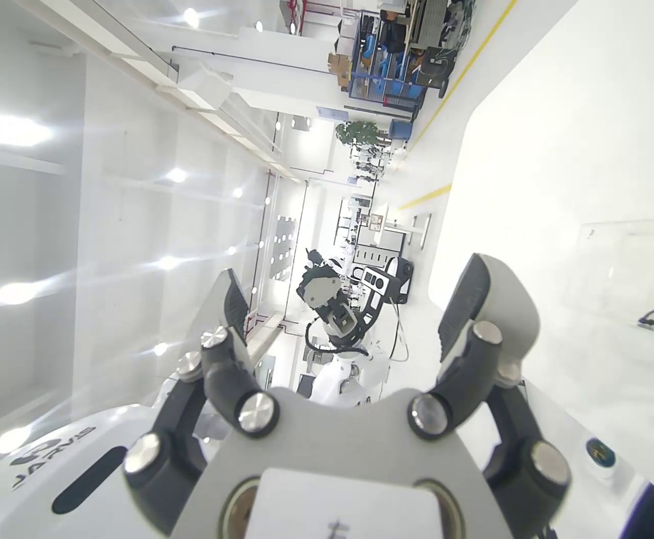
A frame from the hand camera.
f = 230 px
Point (564, 283) and point (425, 126): which is further from the camera? Point (425, 126), by depth.
Pick the nearer of point (228, 54) and point (562, 194). Point (562, 194), it seems.
2 metres: is point (102, 127) farther than that from the camera? True or false? true
From where this photo was taken, how far away is point (261, 236)? Answer in meters. The depth is 7.59 metres.
Point (228, 54) and point (562, 194): distance? Answer in meters. Around 6.14 metres, point to point.
Estimate depth: point (306, 195). Answer in meters. Depth: 7.29 metres.
how far away is point (425, 126) from point (261, 236)
Answer in meters. 5.85 metres
